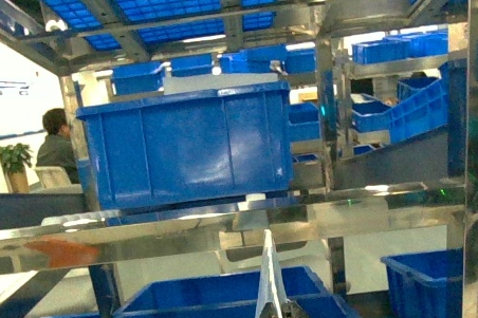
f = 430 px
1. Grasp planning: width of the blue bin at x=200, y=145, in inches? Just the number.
6.7
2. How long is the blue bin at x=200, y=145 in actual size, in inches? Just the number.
12.7
